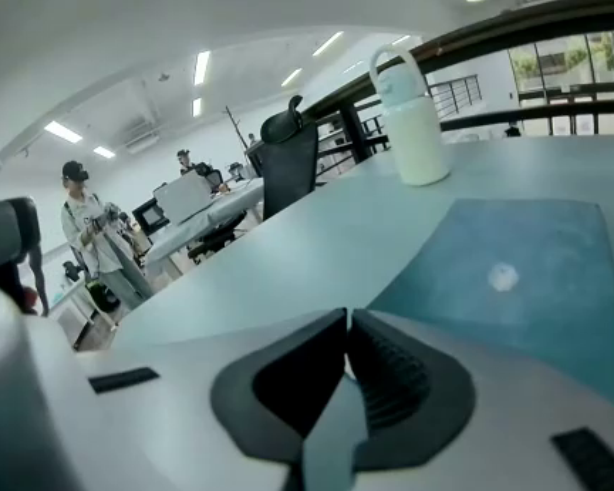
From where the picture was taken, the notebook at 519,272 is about 9.9 cm away.
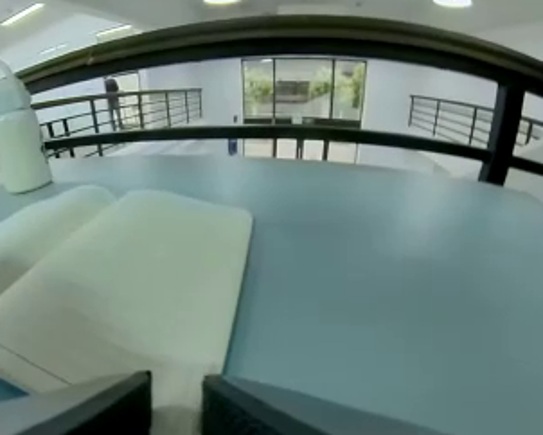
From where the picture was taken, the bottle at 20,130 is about 28.6 cm away.
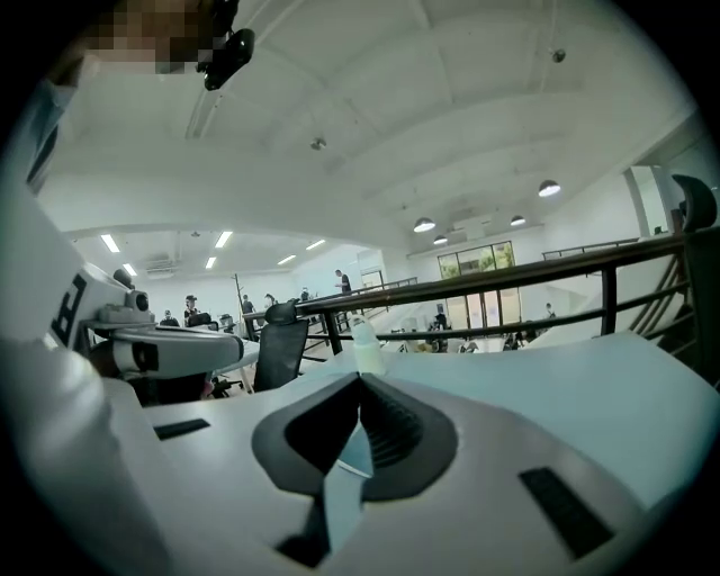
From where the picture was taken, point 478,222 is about 486.9 cm away.
